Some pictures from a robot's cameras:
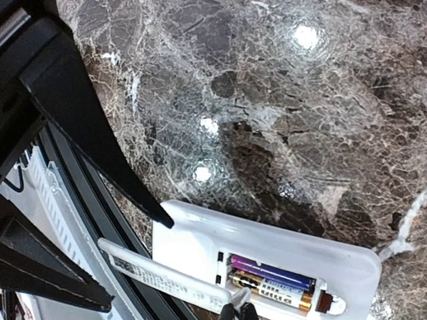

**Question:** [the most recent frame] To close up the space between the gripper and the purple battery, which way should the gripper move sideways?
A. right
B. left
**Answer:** A

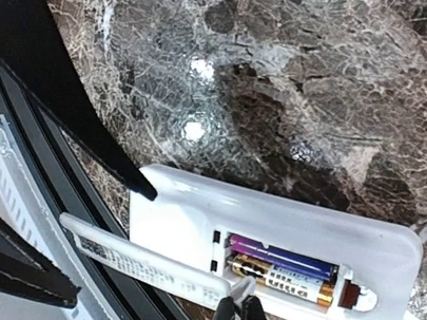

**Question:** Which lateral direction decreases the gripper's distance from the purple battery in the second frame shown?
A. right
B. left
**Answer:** A

